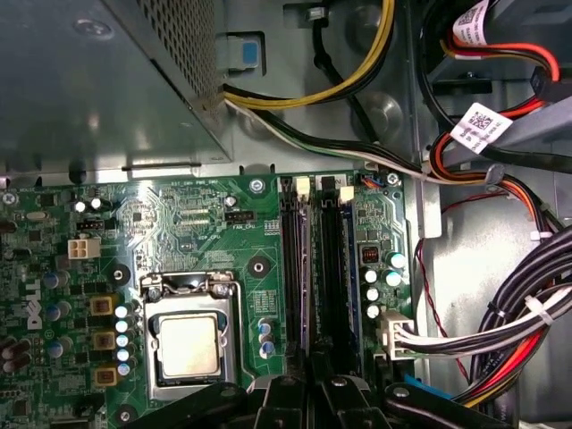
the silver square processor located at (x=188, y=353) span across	31 mm
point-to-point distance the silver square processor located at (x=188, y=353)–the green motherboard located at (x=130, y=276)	51 mm
